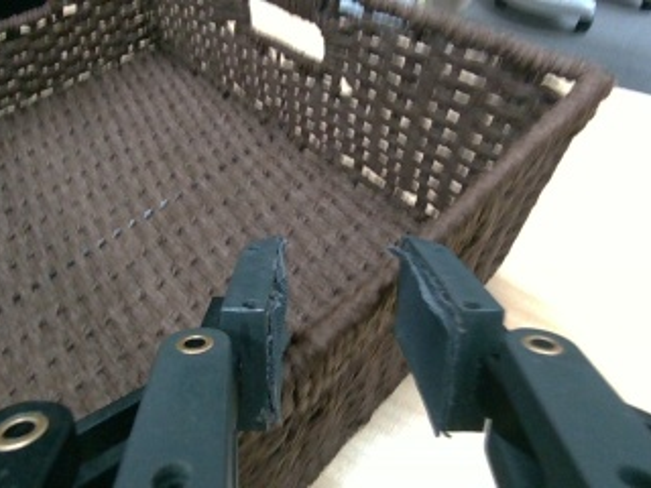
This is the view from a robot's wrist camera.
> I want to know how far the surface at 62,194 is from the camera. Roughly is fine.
Roughly 30 cm.
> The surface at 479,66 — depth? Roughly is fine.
Roughly 21 cm.
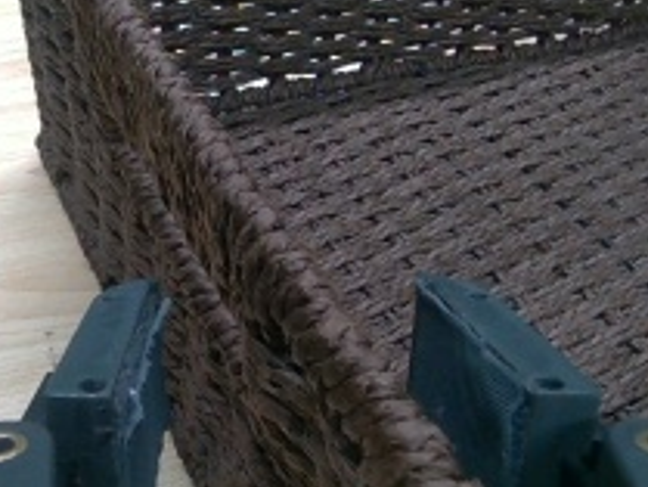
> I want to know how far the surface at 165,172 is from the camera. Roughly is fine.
Roughly 13 cm.
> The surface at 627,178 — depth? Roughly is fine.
Roughly 30 cm.
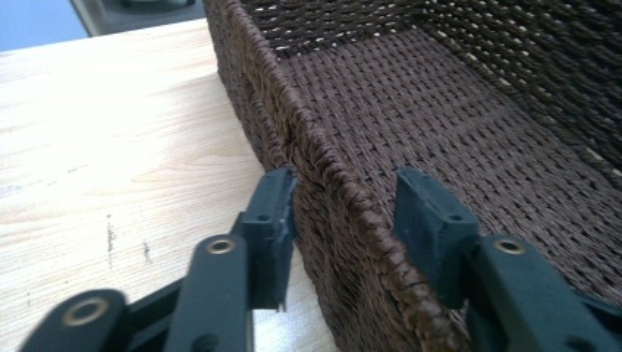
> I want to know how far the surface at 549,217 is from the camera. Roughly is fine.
Roughly 22 cm.
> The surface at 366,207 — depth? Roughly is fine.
Roughly 8 cm.
